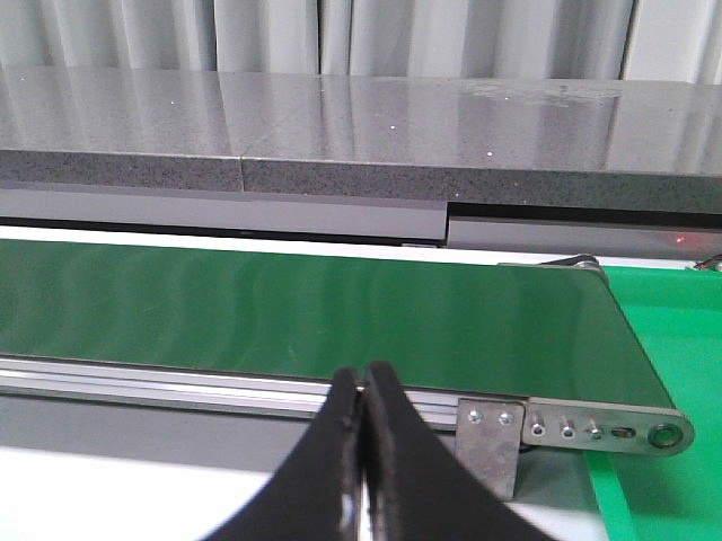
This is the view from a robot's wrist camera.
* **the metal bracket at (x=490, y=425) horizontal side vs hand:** Right
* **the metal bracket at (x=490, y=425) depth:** 12 inches
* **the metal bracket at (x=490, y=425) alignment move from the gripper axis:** Right 3 inches and down 5 inches
